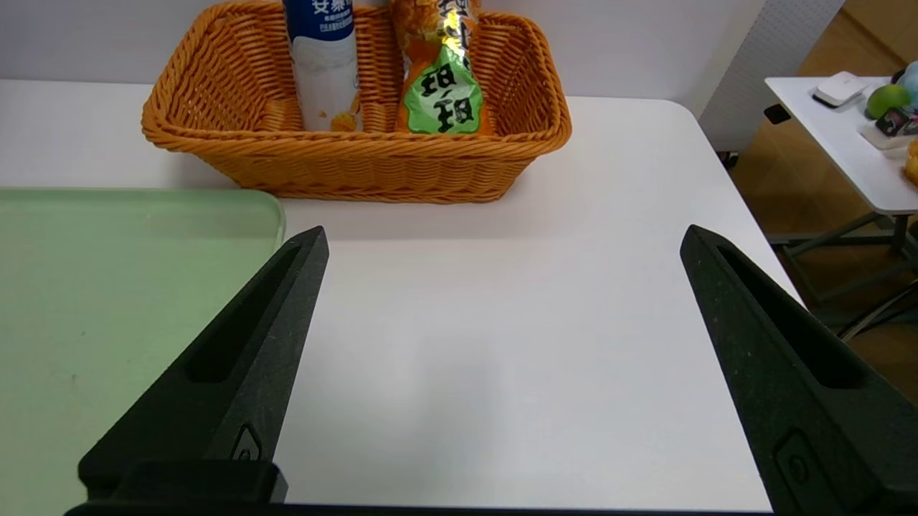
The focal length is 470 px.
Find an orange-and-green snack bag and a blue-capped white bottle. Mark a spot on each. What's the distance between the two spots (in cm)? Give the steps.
Orange-and-green snack bag: pixel (439, 71), depth ≈ 35.5 cm
Blue-capped white bottle: pixel (320, 54), depth ≈ 33.0 cm
Offset in the image plane ≈ 8.3 cm
Depth offset = 35.5 − 33.0 = 2.5 cm
Total distance = √(offset in the image plane² + depth offset²) = √(8.3² + 2.5²) = 8.7 cm
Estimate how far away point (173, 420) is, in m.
0.07
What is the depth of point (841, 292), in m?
1.26
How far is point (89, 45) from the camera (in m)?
0.44
